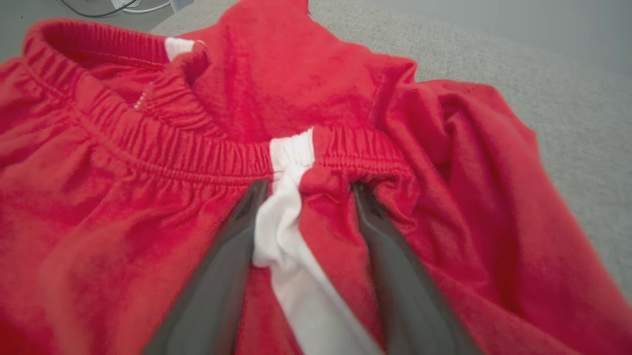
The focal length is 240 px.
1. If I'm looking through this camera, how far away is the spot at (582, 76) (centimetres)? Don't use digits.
Fifteen centimetres
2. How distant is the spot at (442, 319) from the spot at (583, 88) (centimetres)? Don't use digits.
Eighteen centimetres
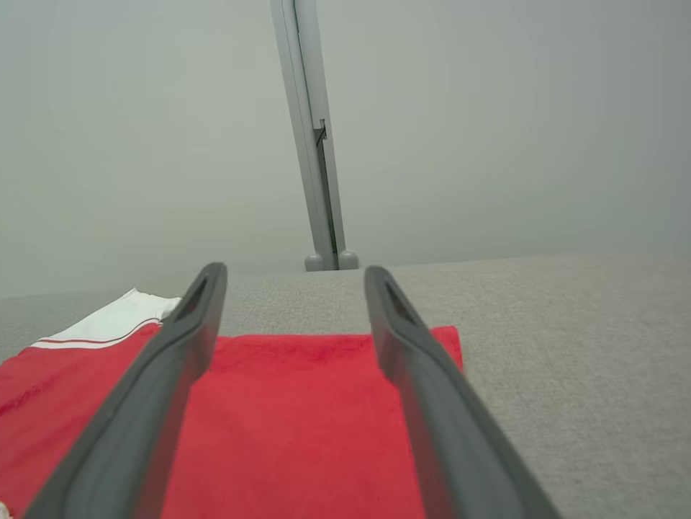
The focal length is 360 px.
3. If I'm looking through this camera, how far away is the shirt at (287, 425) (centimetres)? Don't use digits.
Twenty-three centimetres
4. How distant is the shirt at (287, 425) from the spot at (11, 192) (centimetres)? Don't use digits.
Ninety-one centimetres
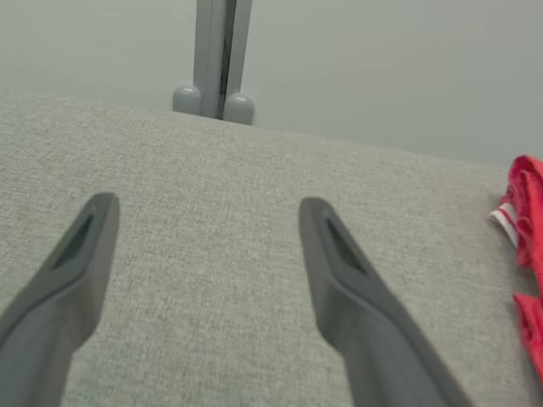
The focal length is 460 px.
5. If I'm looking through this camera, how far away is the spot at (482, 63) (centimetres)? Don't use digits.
Fifty-four centimetres
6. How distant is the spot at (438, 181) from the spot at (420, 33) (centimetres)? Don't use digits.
Thirty centimetres
